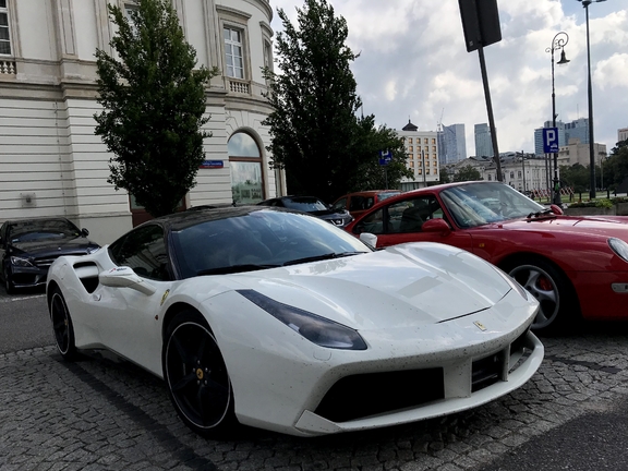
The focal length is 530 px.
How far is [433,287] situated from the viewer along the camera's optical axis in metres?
2.79

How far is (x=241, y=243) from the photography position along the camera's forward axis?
3.37 meters

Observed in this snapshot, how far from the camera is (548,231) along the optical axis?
429cm

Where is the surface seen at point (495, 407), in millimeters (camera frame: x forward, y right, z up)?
(2900, 979, -927)

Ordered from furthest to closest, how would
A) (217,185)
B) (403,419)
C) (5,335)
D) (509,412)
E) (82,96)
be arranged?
1. (217,185)
2. (82,96)
3. (5,335)
4. (509,412)
5. (403,419)

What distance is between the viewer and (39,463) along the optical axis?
2.63 metres

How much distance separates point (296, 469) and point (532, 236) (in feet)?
9.39

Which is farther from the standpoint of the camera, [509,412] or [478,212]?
[478,212]

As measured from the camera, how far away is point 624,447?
2.40 m

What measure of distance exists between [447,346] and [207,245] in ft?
5.45

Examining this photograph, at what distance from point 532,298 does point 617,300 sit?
3.71 ft

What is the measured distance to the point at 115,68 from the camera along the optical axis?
50.5ft

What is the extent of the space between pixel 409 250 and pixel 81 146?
19.3 meters

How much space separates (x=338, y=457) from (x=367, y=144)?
1695 cm

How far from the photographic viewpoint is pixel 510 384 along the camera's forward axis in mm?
2537

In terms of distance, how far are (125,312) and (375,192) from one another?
13.4 metres

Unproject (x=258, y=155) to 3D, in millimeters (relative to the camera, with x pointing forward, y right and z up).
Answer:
(26378, -2737, 3980)

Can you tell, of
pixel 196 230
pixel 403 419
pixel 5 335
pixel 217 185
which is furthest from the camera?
pixel 217 185

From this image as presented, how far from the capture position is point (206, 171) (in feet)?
77.2

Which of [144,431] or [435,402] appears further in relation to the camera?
[144,431]

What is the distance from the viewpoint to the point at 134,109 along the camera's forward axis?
14.1m

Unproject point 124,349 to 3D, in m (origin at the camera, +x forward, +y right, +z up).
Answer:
(3.47, -1.24, -0.75)

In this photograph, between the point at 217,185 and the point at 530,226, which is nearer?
the point at 530,226
